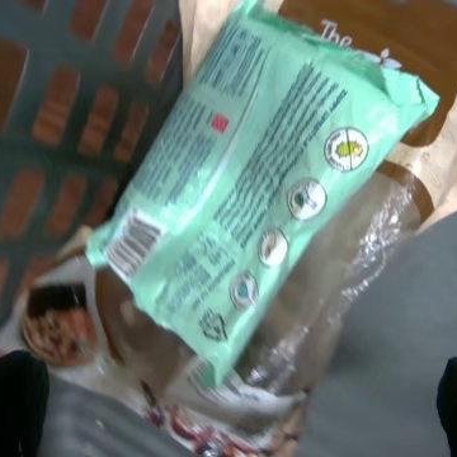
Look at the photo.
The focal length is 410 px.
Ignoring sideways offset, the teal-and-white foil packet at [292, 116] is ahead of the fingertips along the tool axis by 67 millimeters.
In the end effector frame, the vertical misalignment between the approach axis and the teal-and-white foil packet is 46 millimeters up.
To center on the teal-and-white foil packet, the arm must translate right.
